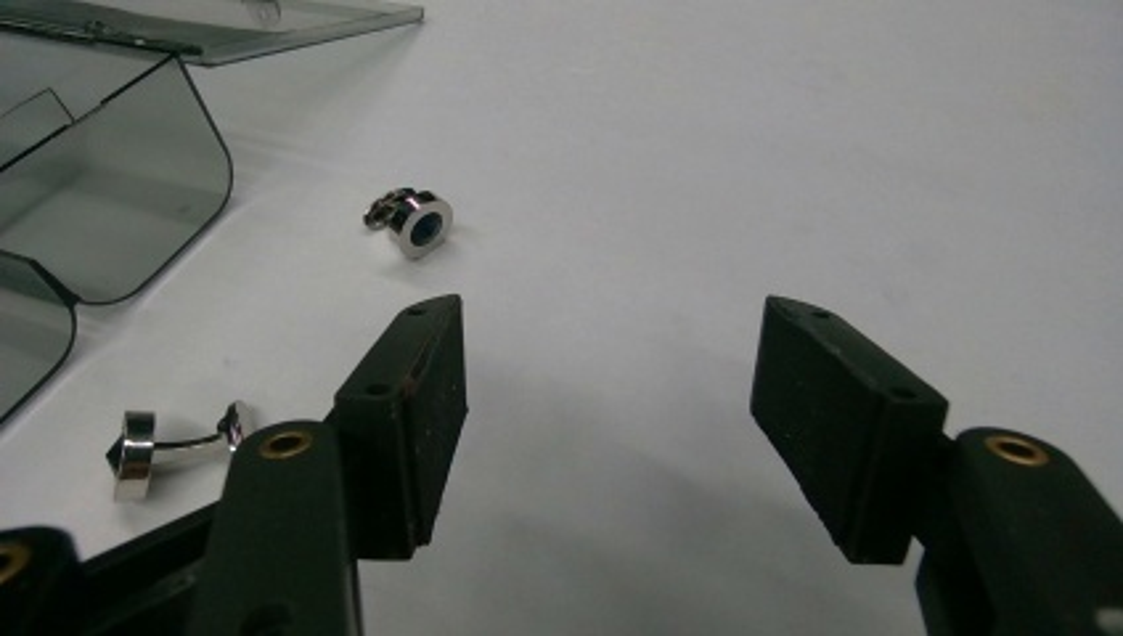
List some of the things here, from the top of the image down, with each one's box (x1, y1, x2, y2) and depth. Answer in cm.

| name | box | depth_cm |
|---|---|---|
| silver cufflink | [363, 188, 453, 260] | 15.0 |
| silver cufflink | [106, 400, 254, 501] | 11.2 |

